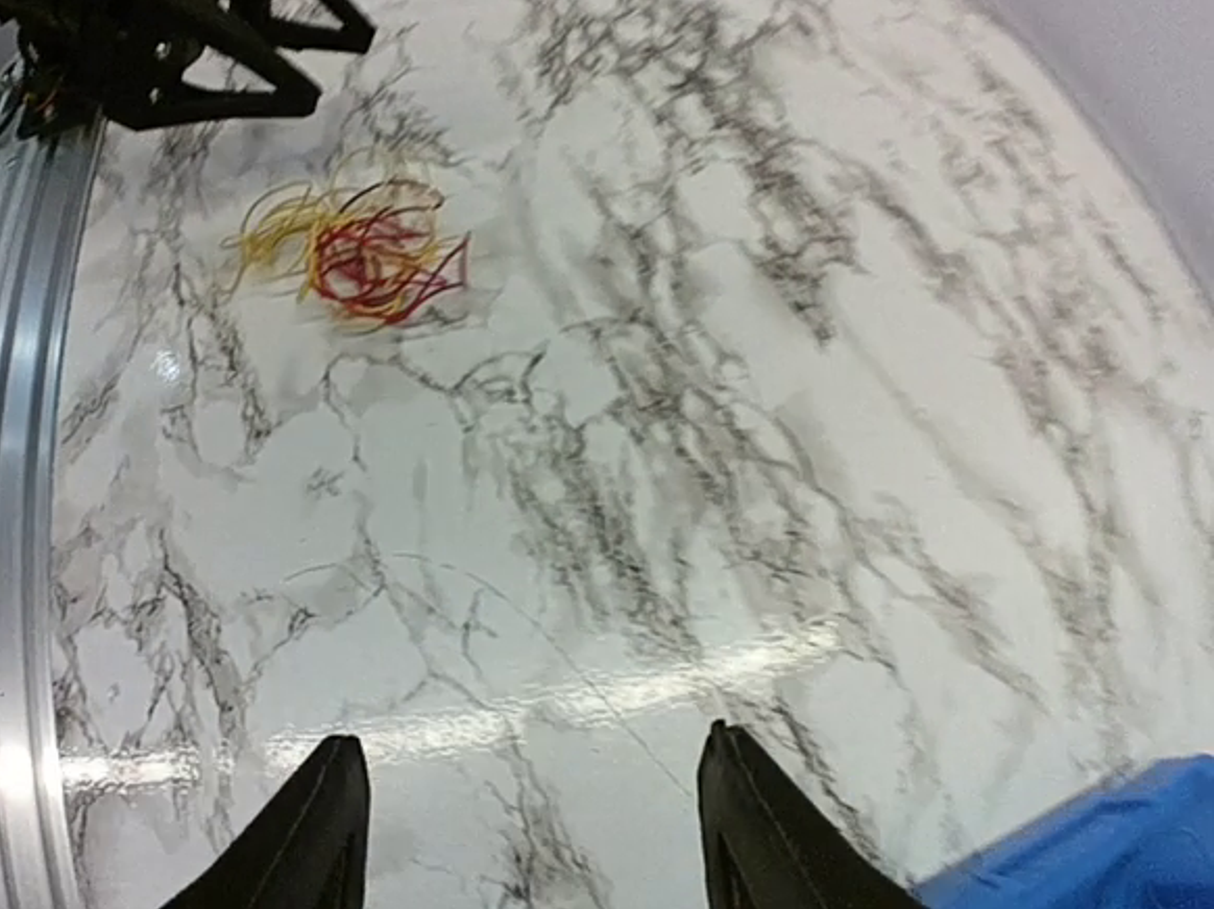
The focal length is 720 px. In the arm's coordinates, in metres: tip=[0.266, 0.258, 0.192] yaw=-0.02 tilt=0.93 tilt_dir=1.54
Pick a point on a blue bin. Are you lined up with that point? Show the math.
Blue bin: pixel (1069, 855)
Going straight down, the gripper lands at: (529, 759)
Error right in the image ≈ 0.193 m
Error up in the image ≈ -0.063 m
Image right, in the arm's axes = (cos(yaw), sin(yaw)) = (cos(-0.02), sin(-0.02)) = (1.000, -0.020)
Image up, in the arm's axes = (-sin(yaw), cos(yaw)) = (0.020, 1.000)
Move = error right × image right + error up × image up = 0.193 × (1.000, -0.020) + (-0.063) × (0.020, 1.000) = (0.192, -0.067) m
Target = tip + move = (0.266, 0.258) + (0.192, -0.067) = (0.458, 0.191) m
Distance to move = √(0.192² + (-0.067)²) = 0.203 m
Lined up (within 0.02 m)? 0.203 ≥ 0.02, so no
